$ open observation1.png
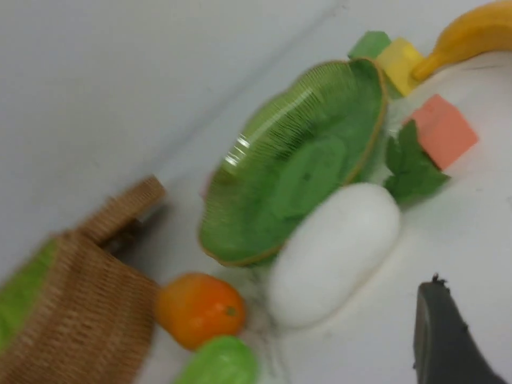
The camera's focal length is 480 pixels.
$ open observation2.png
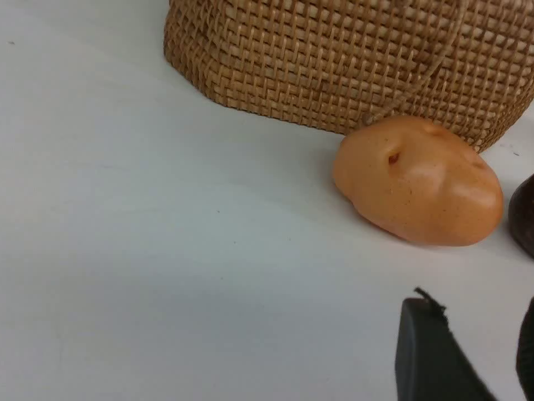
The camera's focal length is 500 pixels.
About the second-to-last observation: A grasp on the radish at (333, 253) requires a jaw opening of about 2.5 inches.
